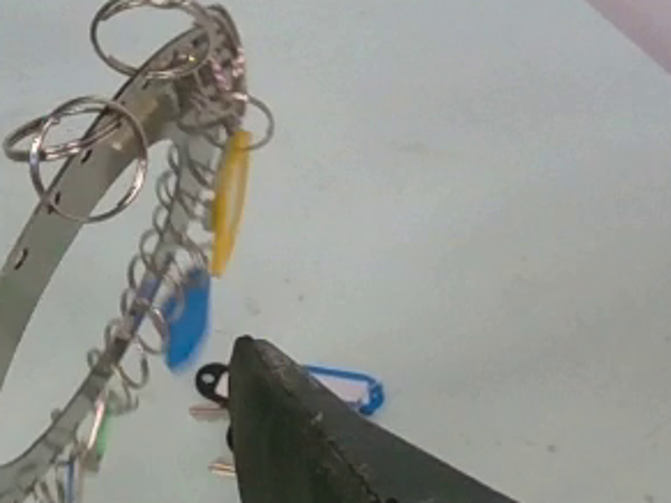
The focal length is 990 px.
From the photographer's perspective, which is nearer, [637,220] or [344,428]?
[344,428]

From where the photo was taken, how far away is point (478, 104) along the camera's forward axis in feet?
2.222

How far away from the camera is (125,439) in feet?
1.484

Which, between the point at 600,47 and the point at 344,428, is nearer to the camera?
the point at 344,428

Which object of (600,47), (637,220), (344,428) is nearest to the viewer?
(344,428)

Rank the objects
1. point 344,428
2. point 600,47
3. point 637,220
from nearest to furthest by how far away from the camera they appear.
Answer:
point 344,428
point 637,220
point 600,47

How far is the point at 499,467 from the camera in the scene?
1.650 feet

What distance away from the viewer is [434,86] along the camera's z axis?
0.681m

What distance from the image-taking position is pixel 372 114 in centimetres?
64.7

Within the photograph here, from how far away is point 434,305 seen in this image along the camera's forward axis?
55.8cm

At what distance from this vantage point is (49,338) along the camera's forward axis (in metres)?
0.475

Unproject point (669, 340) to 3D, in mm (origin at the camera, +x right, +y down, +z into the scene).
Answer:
(171, 47, 587)

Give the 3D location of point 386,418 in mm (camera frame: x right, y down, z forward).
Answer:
(21, 81, 502)

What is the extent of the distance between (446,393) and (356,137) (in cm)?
18.1

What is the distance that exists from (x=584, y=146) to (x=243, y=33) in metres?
0.226

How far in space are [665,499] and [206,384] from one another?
0.222 metres

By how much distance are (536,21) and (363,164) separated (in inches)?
8.52

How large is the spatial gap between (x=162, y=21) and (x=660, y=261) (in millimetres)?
334

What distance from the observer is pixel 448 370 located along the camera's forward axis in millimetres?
533

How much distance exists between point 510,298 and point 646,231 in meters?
0.112

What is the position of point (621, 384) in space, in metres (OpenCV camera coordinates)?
(0.140, 0.068, 0.557)

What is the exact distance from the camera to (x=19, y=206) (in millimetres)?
523
